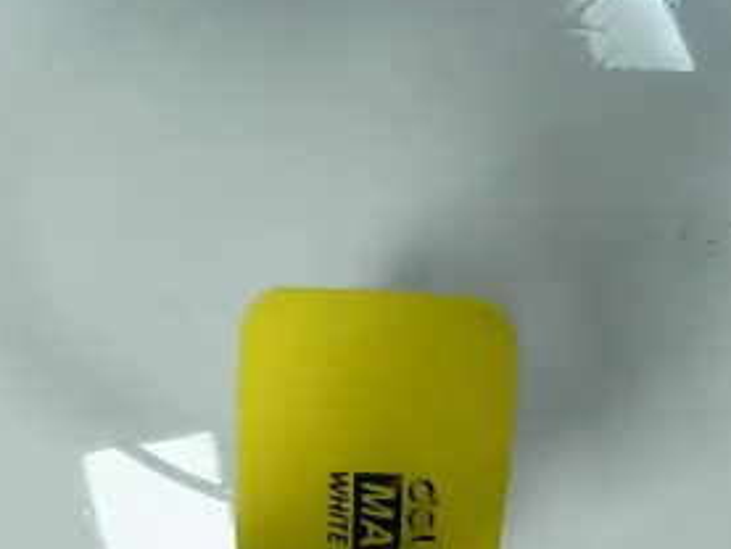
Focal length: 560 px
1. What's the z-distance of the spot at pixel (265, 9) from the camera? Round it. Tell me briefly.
The distance between the lens and the spot at pixel (265, 9) is 21 cm.
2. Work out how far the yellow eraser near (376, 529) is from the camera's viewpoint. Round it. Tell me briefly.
Relative to the camera, the yellow eraser near (376, 529) sits at a depth of 9 cm.
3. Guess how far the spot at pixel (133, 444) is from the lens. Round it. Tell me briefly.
From the viewpoint of this photo, the spot at pixel (133, 444) is 19 cm away.
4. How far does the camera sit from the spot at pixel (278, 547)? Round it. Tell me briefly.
From where the picture was taken, the spot at pixel (278, 547) is about 9 cm away.
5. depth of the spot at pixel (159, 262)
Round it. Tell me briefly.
The range from the camera to the spot at pixel (159, 262) is 20 cm.
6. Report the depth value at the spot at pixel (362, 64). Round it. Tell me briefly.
The spot at pixel (362, 64) is at a depth of 21 cm.
